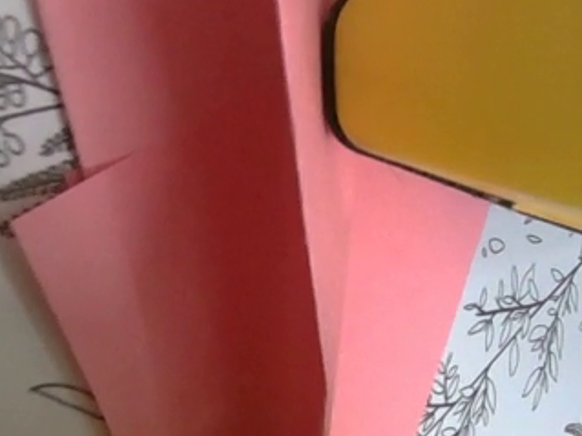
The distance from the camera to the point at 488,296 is five inches.
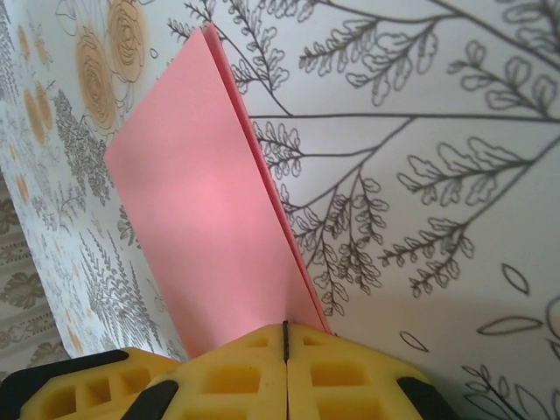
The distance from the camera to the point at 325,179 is three inches.
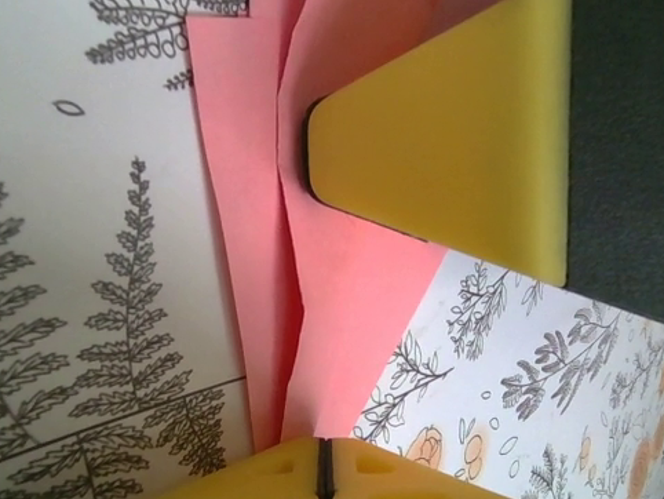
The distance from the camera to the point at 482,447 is six inches.
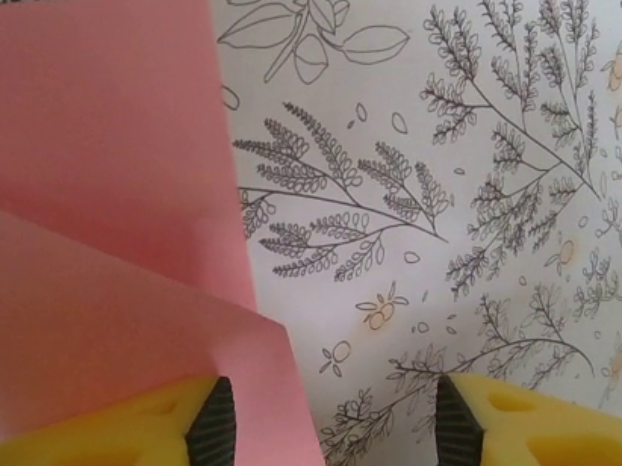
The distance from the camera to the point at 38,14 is three inches.
